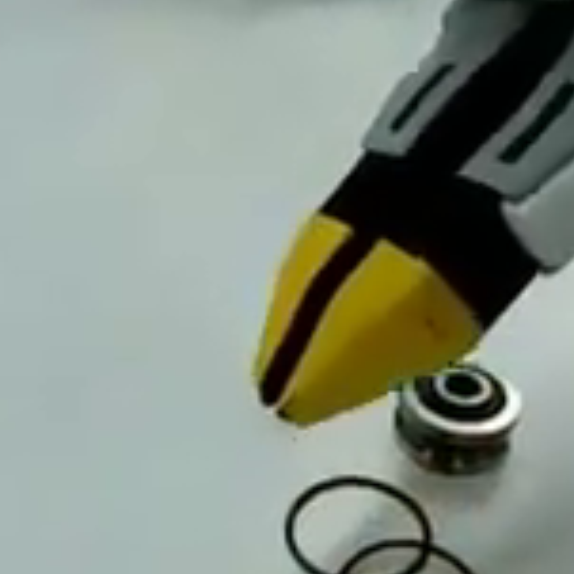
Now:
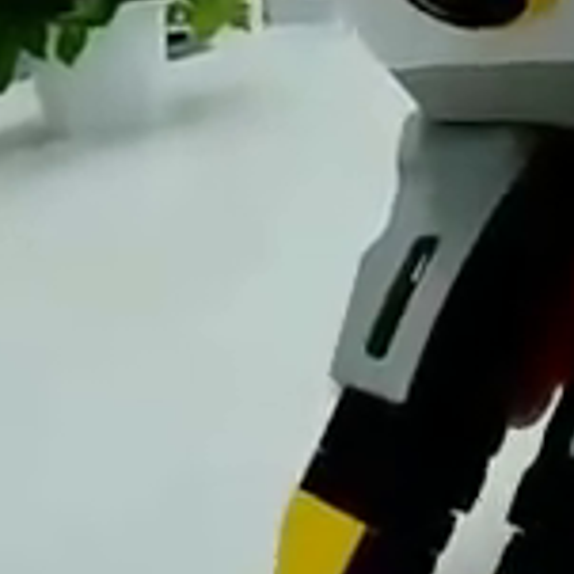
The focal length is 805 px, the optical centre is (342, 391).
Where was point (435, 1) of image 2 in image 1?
moved
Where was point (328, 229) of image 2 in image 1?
hidden
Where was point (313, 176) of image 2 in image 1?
hidden
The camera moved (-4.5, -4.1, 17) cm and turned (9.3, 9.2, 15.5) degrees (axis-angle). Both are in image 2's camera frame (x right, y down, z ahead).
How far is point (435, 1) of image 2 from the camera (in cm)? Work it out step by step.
In image 1: it moved, so can't triangulate
Depth by eye: about 11.6 cm
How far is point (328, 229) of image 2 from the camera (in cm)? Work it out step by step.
In image 1: hidden, so can't triangulate
Depth by eye: about 41.9 cm
